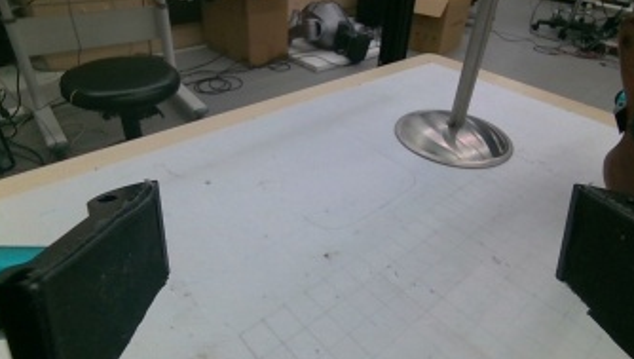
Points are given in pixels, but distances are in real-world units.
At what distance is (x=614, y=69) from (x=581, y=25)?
28.23 inches

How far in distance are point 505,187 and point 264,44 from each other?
2.206 metres

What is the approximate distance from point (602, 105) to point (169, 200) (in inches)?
101.44

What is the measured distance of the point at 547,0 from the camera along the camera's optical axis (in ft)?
12.971

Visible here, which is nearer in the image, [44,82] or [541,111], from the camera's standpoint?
[541,111]

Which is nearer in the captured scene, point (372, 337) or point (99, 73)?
point (372, 337)

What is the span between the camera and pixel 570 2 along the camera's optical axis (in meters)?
3.764

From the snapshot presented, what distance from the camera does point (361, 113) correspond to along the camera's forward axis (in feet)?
1.898

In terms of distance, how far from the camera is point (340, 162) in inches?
18.58

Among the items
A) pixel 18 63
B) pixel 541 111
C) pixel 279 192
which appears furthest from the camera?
pixel 18 63

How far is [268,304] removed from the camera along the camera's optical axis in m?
0.309

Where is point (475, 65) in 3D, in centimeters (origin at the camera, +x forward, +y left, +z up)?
(47.0, -18.2, 13.1)

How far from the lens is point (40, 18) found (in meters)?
1.674

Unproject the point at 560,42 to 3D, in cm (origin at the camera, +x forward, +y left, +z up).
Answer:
(321.8, -193.4, 108.4)

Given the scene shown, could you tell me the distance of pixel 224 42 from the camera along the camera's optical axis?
252.4 cm

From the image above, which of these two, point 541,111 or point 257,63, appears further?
point 257,63

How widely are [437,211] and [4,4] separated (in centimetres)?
187.2

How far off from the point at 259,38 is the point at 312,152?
2.084 meters

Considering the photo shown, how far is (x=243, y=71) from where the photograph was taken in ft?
7.828

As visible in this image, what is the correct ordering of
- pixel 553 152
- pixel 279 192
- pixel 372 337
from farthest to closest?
1. pixel 553 152
2. pixel 279 192
3. pixel 372 337

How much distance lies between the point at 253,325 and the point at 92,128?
5.870 feet

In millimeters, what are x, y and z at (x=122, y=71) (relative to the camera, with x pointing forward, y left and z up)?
(1212, 573, 319)

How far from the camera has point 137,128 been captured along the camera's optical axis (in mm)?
1268
